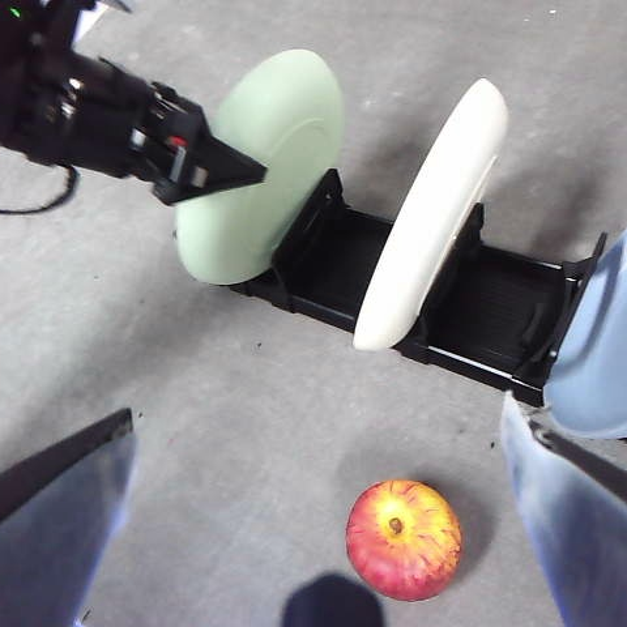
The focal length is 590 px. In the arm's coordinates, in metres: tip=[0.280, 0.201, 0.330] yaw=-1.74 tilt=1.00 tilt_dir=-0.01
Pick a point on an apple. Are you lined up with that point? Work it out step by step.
Apple: pixel (405, 529)
Spot straight below the gripper: (433, 620)
Error right in the picture: about -0.007 m
Error up in the picture: about 0.042 m
Picture right, in the arm's axes = (cos(yaw), sin(yaw)) = (cos(-1.74), sin(-1.74)) = (-0.168, -0.986)
Picture up, in the arm's axes = (-sin(yaw), cos(yaw)) = (0.986, -0.168)
Move = error right * picture right + error up * picture up = -0.007 * (-0.168, -0.986) + 0.042 * (0.986, -0.168) = (0.043, 0.000) m
Target = tip + move = (0.280, 0.201) + (0.043, 0.000) = (0.323, 0.201) m
Length of the move = sqrt(0.043^2 + 0.000^2) = 0.043 m
Lined up (within 0.02 m)? 0.043 >= 0.02, so no
